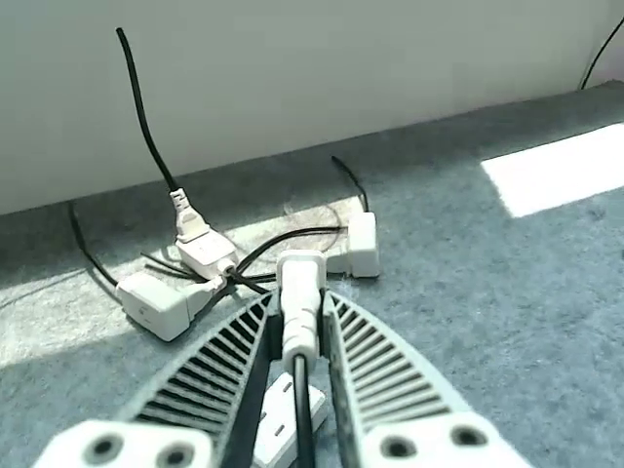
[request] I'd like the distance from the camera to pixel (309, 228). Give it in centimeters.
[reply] 37.8 cm.
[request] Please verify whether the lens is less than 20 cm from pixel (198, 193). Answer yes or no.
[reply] No.
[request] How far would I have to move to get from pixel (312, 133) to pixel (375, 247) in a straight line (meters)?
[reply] 0.212 m.
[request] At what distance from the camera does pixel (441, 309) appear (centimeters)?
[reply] 30.8 cm.
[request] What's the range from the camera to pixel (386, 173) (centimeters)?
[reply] 45.0 cm.
